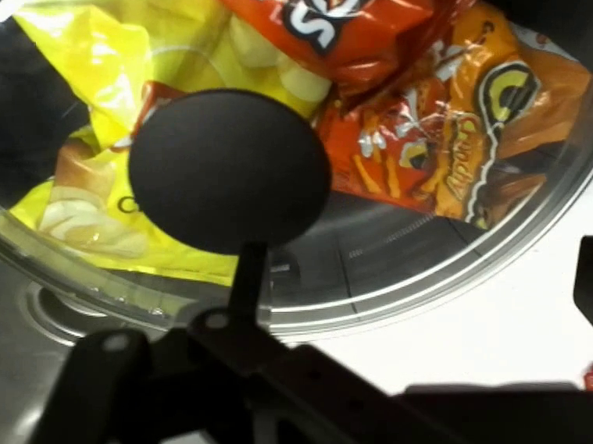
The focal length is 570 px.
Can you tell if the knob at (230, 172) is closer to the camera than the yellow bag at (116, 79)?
Yes
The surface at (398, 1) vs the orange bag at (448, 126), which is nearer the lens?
The surface at (398, 1)
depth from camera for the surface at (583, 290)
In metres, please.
0.156 metres
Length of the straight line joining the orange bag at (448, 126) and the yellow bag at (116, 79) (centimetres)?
12.5 centimetres
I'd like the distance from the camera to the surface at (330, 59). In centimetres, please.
19.3 centimetres
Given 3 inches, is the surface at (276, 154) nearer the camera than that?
No
